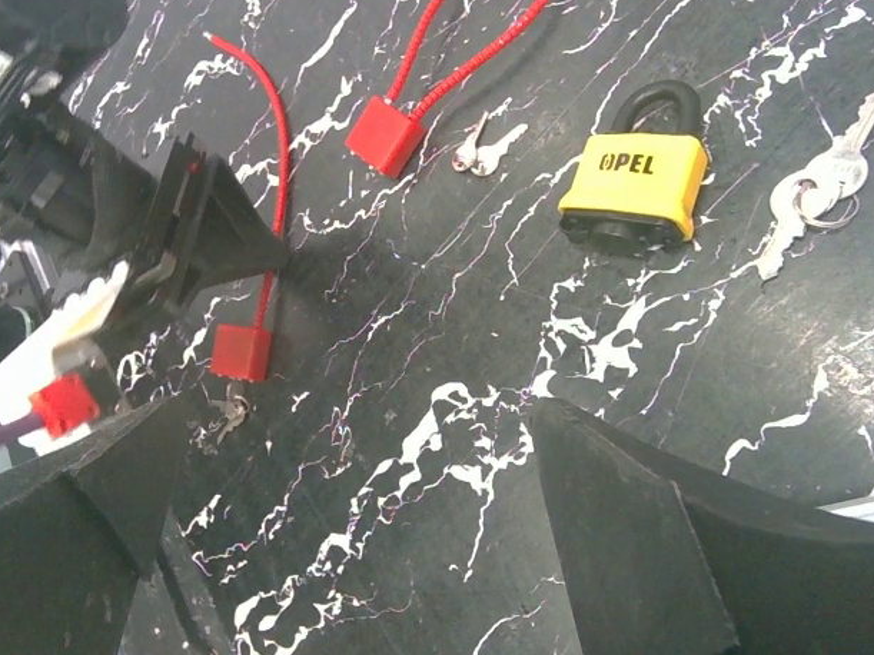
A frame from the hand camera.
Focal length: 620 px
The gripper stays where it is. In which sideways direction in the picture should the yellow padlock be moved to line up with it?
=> left
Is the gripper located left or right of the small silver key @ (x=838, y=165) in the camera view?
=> left
